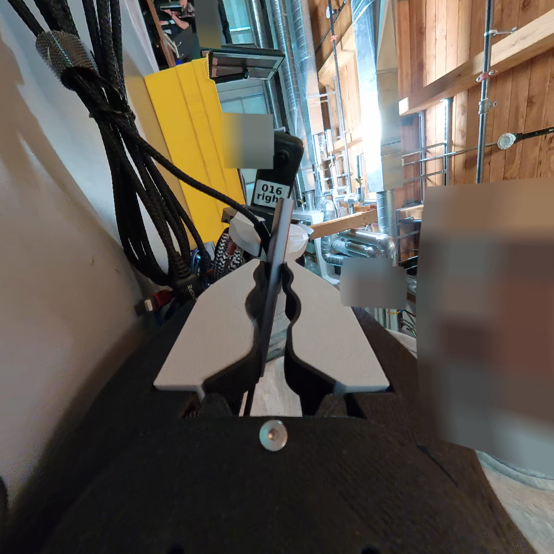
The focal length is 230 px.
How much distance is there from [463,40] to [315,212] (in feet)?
8.938

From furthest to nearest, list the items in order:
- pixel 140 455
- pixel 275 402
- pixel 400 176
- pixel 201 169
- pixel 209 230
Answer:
pixel 400 176
pixel 209 230
pixel 201 169
pixel 275 402
pixel 140 455

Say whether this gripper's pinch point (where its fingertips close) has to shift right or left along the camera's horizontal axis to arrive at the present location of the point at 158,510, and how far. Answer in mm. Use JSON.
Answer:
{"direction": "left", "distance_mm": 19}

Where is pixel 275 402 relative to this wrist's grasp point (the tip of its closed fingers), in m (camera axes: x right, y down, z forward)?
(0.001, 0.150, 0.117)

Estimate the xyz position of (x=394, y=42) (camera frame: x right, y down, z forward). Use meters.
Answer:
(1.132, -2.260, 2.243)

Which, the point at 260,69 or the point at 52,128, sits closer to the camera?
the point at 52,128

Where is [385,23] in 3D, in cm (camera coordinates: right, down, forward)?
(100.6, -235.6, 215.8)

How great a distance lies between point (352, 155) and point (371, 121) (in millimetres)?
1688

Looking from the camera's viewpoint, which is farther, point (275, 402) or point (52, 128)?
point (275, 402)

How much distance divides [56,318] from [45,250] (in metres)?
0.023

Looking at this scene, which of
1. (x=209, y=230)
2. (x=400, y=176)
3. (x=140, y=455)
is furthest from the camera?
(x=400, y=176)

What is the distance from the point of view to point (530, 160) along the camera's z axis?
6.625 feet

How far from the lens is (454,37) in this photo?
7.573ft

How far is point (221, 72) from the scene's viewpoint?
108.3 cm

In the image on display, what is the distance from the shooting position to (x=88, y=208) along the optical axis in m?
0.109

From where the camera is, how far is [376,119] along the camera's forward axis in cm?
246.6

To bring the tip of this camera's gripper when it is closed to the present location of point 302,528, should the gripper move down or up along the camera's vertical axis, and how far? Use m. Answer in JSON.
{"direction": "down", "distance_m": 0.051}

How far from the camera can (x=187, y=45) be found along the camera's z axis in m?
3.058

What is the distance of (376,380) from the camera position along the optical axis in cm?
6.5

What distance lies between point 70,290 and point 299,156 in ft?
0.786

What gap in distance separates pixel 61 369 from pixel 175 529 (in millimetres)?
60

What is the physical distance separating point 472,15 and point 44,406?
3.695 m

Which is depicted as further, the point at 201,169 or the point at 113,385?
the point at 201,169

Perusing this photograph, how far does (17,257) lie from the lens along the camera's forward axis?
0.067 meters

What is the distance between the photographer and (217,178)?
410 millimetres

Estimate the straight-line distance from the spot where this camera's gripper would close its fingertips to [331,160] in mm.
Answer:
4902

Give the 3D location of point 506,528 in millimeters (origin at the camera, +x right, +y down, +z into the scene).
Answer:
(41, 45, 41)
